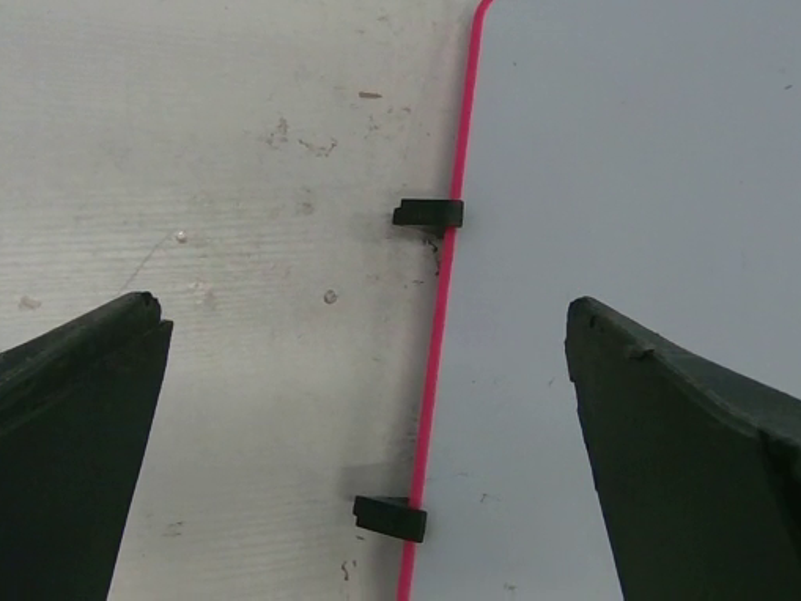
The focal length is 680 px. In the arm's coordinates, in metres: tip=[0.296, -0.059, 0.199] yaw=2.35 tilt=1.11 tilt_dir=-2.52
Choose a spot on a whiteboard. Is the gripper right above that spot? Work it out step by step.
Whiteboard: pixel (757, 136)
Where the gripper would land: (254, 340)
Offset right in the image ≈ 0.182 m
Offset up in the image ≈ 0.082 m
Image right, in the arm's axes = (cos(yaw), sin(yaw)) = (cos(2.35), sin(2.35)) = (-0.703, 0.711)
Image up, in the arm's axes = (-sin(yaw), cos(yaw)) = (-0.711, -0.703)
Move = offset right * image right + offset up * image up = 0.182 * (-0.703, 0.711) + 0.082 * (-0.711, -0.703) = (-0.186, 0.072) m
Target = tip + move = (0.296, -0.059) + (-0.186, 0.072) = (0.110, 0.013) m
Length of the move = sqrt((-0.186)^2 + 0.072^2) = 0.199 m
Lined up (within 0.02 m)? 0.199 >= 0.02, so no
